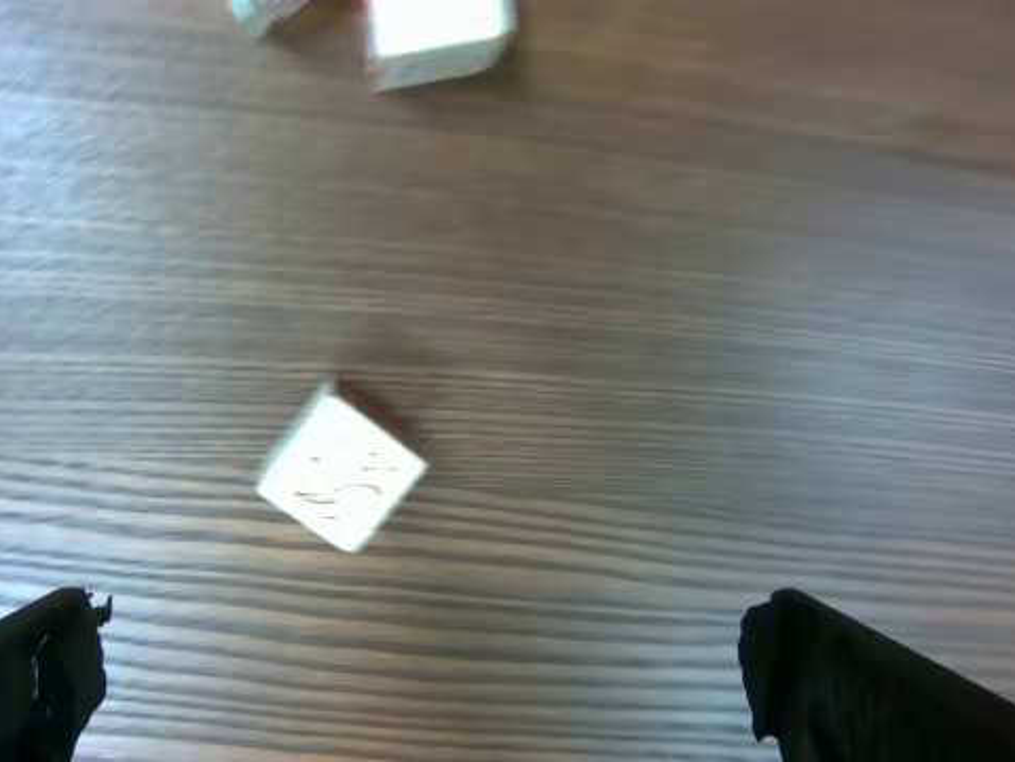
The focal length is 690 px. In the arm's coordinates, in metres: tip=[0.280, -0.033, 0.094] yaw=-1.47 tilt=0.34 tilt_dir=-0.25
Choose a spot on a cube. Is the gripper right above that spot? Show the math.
Cube: at (343, 468)
Spot straight below the gripper: (397, 474)
Error right in the picture: about -0.014 m
Error up in the picture: about 0.002 m
Picture right, in the arm's axes = (cos(yaw), sin(yaw)) = (cos(-1.47), sin(-1.47)) = (0.101, -0.995)
Picture up, in the arm's axes = (-sin(yaw), cos(yaw)) = (0.995, 0.101)
Move = error right * picture right + error up * picture up = -0.014 * (0.101, -0.995) + 0.002 * (0.995, 0.101) = (0.001, 0.014) m
New position = tip + move = (0.280, -0.033) + (0.001, 0.014) = (0.281, -0.019) m
Length of the move = sqrt(0.001^2 + 0.014^2) = 0.014 m
Lined up (within 0.02 m)? 0.014 < 0.02, so yes
